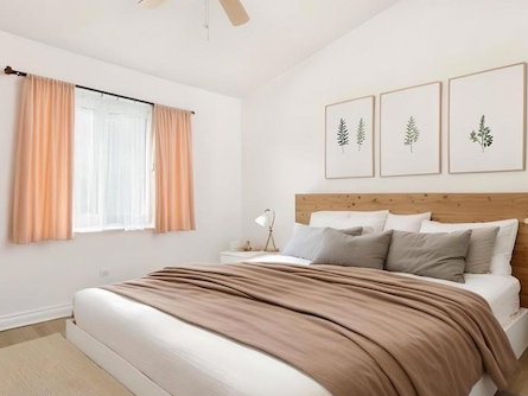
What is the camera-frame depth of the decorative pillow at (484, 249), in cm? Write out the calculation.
Opposite edges: (485, 226), (477, 274)
Physical size parallel to the image plane ≈ 34.5 cm
Size in the image = √((485 − 477)² + (274 − 226)²) = 49 px
Focal length ≈ 360 px
Depth = focal length × physical size ÷ size in the image = 360 × 34.5 ÷ 49 = 253.5 cm
